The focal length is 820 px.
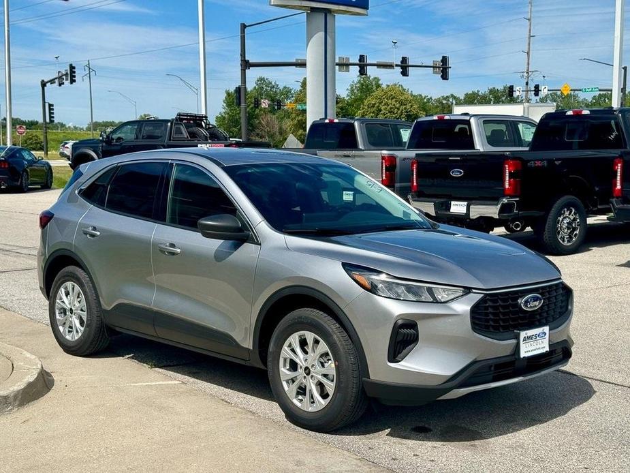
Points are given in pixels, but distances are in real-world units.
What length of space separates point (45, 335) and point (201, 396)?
2.49 meters

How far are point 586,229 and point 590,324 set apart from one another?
495cm

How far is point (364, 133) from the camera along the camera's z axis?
58.6ft

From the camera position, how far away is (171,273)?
5824 millimetres

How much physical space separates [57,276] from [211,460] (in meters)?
3.00

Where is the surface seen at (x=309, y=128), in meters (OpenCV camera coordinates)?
(-0.13, -2.57, 19.48)

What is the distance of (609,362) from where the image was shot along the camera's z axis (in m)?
6.47

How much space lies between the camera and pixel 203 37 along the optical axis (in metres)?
35.6

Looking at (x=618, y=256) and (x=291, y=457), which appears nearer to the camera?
(x=291, y=457)

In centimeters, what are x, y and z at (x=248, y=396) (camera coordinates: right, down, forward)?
(-47, 112, 573)

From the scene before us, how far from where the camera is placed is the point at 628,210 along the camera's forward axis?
38.9ft

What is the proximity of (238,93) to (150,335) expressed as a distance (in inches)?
1128

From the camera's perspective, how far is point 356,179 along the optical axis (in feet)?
20.9

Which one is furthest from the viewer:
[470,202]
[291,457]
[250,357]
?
[470,202]

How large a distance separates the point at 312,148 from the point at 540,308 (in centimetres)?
1380

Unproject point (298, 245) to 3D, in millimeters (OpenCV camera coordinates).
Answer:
(-102, 53, 5121)

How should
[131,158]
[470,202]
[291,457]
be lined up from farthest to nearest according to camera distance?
[470,202] → [131,158] → [291,457]

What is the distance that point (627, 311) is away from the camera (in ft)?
27.4

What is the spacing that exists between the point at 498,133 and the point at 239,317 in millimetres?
10785

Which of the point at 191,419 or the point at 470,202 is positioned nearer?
the point at 191,419

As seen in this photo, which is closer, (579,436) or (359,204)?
(579,436)

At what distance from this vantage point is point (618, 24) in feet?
80.8

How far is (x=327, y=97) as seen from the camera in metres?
30.3
